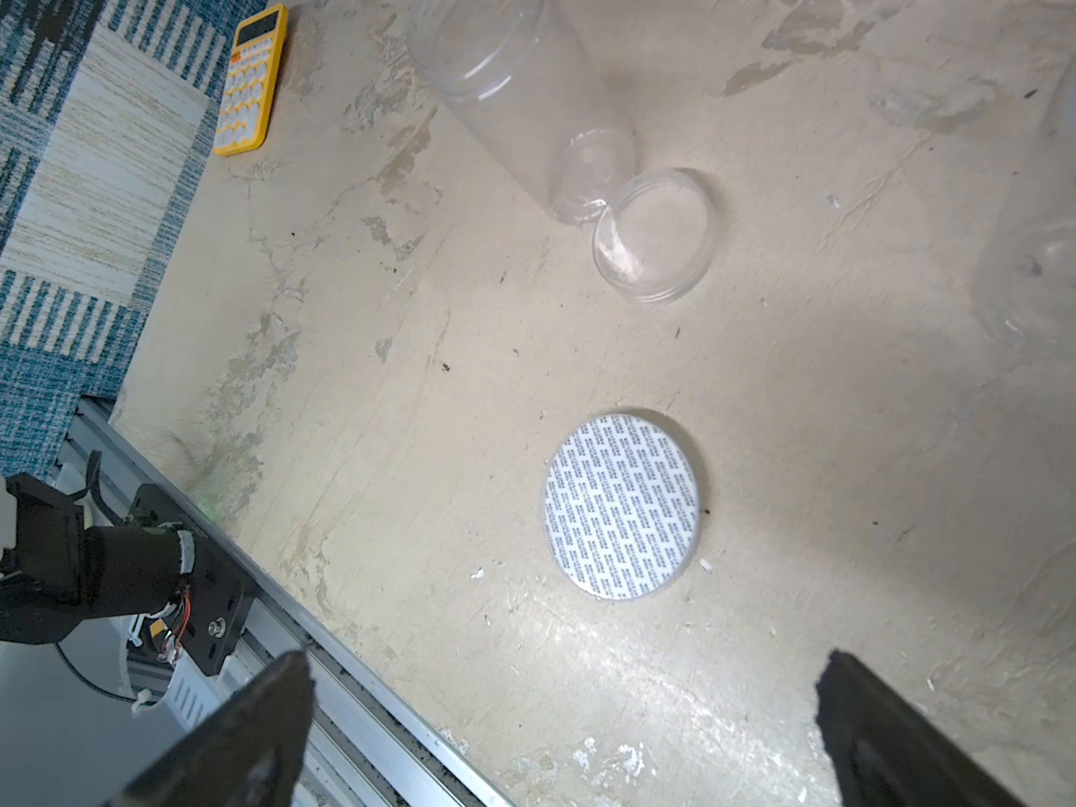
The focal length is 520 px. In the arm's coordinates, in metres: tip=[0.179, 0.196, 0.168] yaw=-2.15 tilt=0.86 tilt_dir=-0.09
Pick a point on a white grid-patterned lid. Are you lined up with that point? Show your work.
White grid-patterned lid: at (626, 506)
Spot straight below the gripper: (740, 613)
Error right in the picture ≈ -0.049 m
Error up in the picture ≈ 0.043 m
Picture right, in the arm's axes = (cos(yaw), sin(yaw)) = (cos(-2.15), sin(-2.15)) = (-0.547, -0.837)
Picture up, in the arm's axes = (-sin(yaw), cos(yaw)) = (0.837, -0.547)
Move = error right * picture right + error up * picture up = -0.049 * (-0.547, -0.837) + 0.043 * (0.837, -0.547) = (0.063, 0.017) m
New position = tip + move = (0.179, 0.196) + (0.063, 0.017) = (0.242, 0.213) m
Length of the move = sqrt(0.063^2 + 0.017^2) = 0.065 m
Lined up (within 0.02 m)? 0.065 >= 0.02, so no
